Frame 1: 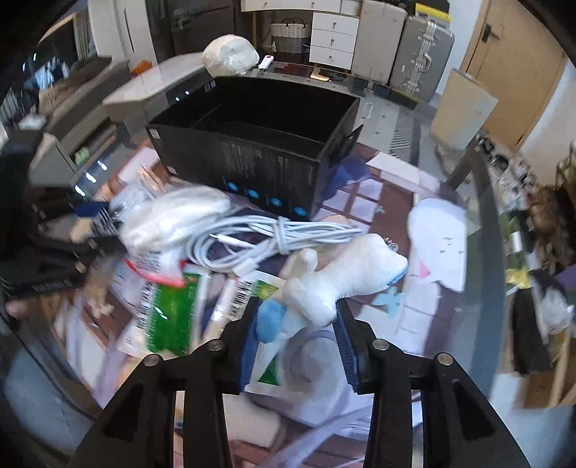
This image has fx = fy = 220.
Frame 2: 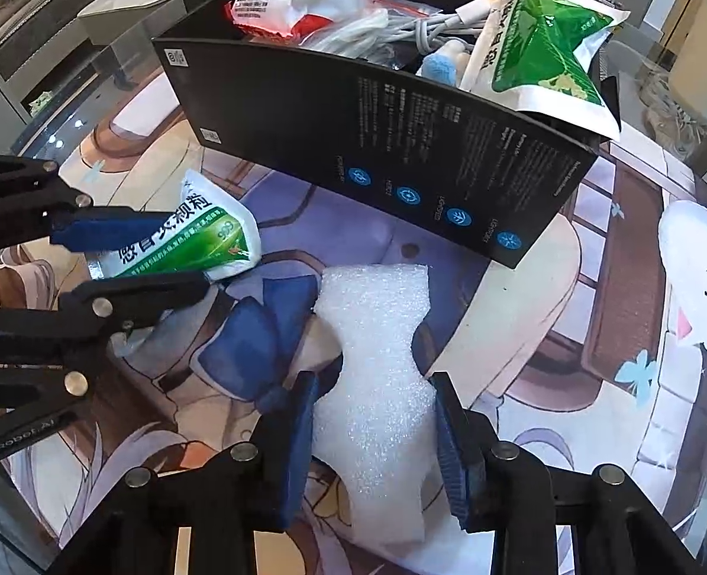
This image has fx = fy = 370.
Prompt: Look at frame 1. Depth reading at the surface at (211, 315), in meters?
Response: 0.15

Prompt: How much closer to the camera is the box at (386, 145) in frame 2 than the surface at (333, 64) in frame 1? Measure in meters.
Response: 1.14

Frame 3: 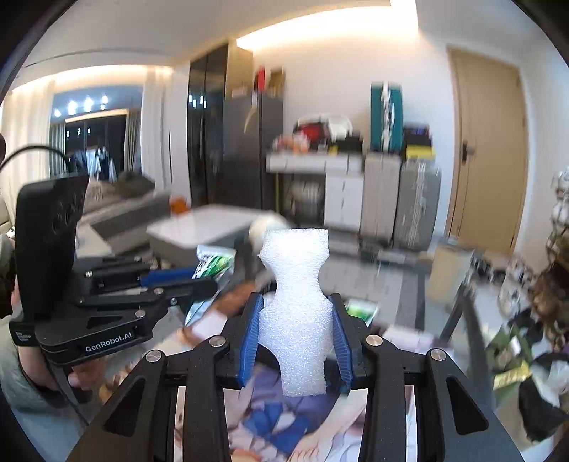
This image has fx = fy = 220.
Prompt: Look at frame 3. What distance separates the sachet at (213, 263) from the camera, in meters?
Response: 0.17

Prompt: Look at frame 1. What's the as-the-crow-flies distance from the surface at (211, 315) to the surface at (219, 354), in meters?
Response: 0.09

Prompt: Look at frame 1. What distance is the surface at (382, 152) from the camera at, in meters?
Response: 0.25

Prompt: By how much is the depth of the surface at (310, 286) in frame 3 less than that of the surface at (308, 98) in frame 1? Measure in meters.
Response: 0.08

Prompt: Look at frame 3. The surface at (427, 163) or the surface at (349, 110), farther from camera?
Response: surface at (349, 110)

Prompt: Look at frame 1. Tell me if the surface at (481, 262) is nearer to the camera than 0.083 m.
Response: No.

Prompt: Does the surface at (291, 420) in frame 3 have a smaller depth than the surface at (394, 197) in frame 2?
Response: No.

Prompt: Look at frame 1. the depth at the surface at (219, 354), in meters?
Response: 0.07

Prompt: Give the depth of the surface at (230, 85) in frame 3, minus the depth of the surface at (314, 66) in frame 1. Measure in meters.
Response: 0.66

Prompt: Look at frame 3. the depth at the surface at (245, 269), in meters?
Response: 0.55

